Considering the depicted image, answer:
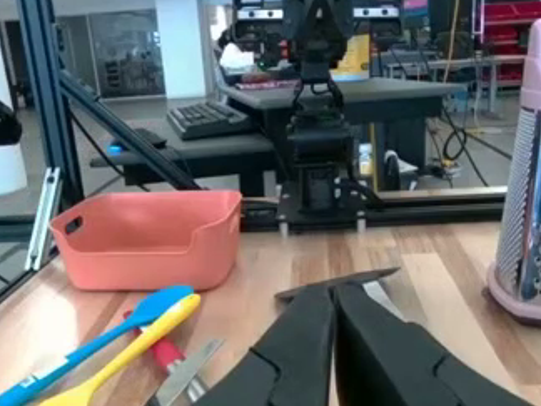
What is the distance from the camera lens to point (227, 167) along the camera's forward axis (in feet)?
3.62

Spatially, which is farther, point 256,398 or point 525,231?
point 525,231

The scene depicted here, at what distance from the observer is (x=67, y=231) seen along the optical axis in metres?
0.64

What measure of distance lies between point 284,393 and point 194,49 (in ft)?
16.14

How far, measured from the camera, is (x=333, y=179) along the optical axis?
75.9 centimetres

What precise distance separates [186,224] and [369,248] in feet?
0.78

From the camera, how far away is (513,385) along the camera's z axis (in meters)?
0.40

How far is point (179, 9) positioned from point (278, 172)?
13.038 feet

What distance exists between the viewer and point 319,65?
68.5 cm

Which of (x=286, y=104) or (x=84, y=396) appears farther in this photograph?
(x=286, y=104)

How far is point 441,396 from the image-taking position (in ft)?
0.20

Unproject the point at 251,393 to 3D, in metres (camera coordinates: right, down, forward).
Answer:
(-0.002, 0.022, 0.062)

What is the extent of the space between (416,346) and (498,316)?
1.566ft

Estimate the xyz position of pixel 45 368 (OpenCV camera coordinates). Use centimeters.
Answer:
(-19.4, 14.3, 46.9)

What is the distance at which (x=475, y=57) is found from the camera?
448.9 centimetres

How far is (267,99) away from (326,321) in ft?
3.53

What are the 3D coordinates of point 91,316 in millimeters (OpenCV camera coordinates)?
(-184, 117, 559)

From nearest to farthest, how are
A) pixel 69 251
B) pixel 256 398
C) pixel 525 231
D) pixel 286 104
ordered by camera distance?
pixel 256 398 < pixel 525 231 < pixel 69 251 < pixel 286 104

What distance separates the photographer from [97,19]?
466.6cm

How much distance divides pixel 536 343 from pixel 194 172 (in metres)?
0.76

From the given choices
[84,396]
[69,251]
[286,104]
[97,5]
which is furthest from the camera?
[97,5]

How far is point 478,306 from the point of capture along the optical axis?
1.710 ft

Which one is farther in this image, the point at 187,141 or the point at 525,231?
the point at 187,141
